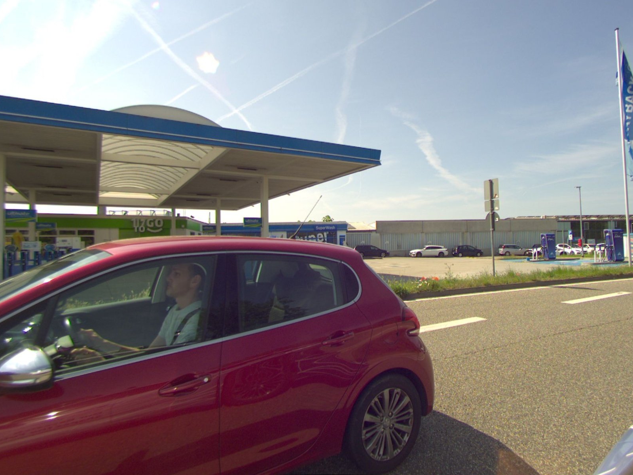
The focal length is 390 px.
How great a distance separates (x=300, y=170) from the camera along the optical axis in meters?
19.3

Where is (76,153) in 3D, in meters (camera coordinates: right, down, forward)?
(-9.23, -3.11, 15.36)

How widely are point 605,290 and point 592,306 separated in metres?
3.00

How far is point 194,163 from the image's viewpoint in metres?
18.3

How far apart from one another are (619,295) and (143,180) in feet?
86.9

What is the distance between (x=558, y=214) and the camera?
52.2m

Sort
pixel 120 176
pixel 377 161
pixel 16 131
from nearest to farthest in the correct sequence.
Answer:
pixel 16 131
pixel 377 161
pixel 120 176

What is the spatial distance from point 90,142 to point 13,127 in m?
2.18

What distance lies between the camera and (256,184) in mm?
23061

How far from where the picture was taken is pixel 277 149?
15257mm

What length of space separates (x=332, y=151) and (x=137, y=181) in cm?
1726

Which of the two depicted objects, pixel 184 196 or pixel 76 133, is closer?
pixel 76 133

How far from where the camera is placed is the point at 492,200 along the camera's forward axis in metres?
11.9

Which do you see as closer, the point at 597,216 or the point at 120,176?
the point at 120,176

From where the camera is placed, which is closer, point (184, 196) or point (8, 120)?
point (8, 120)

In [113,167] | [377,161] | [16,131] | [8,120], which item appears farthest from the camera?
[113,167]

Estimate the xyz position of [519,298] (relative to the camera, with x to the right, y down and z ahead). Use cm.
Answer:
(465, 135, 887)

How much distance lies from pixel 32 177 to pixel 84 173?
303cm

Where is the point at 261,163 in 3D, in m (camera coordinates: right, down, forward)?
(-2.46, -3.19, 17.64)

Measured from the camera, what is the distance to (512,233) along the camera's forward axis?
51172mm

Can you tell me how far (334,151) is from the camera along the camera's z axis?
1652 centimetres

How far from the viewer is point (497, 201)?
1178cm

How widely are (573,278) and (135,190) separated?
23.8 metres
